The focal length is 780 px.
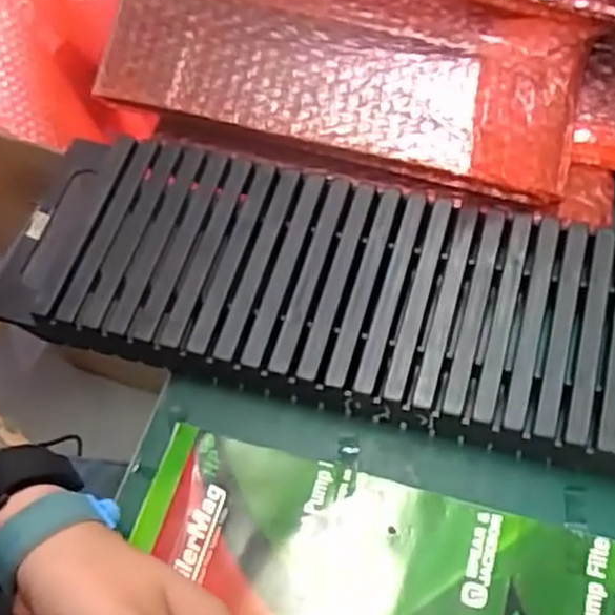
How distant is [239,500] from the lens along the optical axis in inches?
15.93

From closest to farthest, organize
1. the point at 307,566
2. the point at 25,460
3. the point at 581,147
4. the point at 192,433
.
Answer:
the point at 25,460 → the point at 307,566 → the point at 192,433 → the point at 581,147

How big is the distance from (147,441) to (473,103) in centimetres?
26.5

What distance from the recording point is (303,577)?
0.381 meters

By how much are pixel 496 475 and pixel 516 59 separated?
234 mm

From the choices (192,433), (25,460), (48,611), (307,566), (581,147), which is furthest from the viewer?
(581,147)

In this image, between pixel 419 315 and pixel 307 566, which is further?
pixel 419 315

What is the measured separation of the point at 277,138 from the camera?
485 millimetres

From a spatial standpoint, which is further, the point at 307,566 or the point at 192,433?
the point at 192,433

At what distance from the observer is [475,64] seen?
45.9 centimetres

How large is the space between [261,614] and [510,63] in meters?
0.330

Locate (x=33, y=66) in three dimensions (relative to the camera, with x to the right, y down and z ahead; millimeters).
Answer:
(-289, -252, 842)

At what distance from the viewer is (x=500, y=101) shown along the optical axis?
0.446m

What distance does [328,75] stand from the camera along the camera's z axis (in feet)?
1.562

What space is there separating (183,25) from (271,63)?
64 mm

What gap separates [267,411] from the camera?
432mm

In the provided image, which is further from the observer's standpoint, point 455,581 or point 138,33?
point 138,33

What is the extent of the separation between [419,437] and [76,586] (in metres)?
0.198

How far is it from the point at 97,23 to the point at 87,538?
0.678 m

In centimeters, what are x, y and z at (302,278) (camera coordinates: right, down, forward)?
(-0.3, -1.6, 44.5)

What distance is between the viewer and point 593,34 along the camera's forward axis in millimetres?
444

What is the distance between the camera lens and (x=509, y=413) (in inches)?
15.36

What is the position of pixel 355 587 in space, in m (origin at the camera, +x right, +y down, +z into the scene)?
(0.024, 0.140, 0.378)
